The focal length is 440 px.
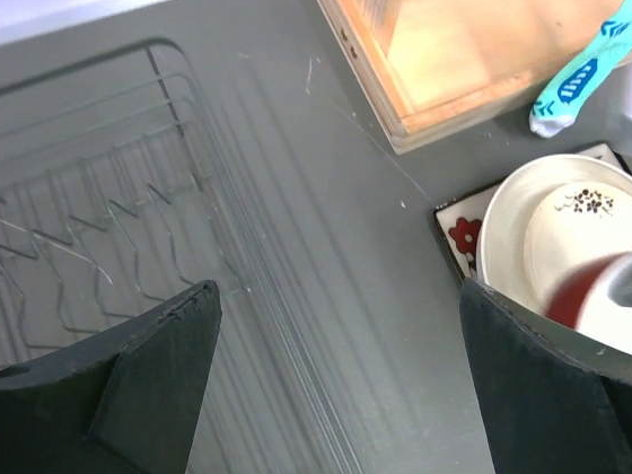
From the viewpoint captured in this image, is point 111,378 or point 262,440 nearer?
point 111,378

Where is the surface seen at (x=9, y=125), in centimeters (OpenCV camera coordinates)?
(-30.0, -10.9, 44.0)

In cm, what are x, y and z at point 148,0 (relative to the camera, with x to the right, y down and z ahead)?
(-18.0, -25.4, 47.5)

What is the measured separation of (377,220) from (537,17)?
0.993 feet

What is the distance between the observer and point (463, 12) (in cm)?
47.6

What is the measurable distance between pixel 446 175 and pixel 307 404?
256 mm

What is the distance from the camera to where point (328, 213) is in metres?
0.43

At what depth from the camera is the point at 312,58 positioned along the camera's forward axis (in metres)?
0.46

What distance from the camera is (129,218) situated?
0.42m

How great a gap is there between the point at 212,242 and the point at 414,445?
0.846ft

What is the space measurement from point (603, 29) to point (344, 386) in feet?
1.22

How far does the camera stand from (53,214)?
1.382 ft

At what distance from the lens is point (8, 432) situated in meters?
0.06

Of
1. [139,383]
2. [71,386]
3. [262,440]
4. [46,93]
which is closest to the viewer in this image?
[71,386]

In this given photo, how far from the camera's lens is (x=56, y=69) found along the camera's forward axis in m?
0.45

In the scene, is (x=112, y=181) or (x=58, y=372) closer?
(x=58, y=372)

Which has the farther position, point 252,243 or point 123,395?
point 252,243

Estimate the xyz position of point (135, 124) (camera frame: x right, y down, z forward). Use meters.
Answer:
(-0.179, -0.112, 0.443)

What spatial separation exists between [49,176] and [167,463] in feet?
1.33

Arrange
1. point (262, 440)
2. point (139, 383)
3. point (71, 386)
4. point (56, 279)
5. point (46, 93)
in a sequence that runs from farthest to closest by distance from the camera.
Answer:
point (46, 93) > point (56, 279) > point (262, 440) > point (139, 383) > point (71, 386)

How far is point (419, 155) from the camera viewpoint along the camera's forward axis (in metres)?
0.44

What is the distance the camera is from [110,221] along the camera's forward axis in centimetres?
42.1

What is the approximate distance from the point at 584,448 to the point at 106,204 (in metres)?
0.43
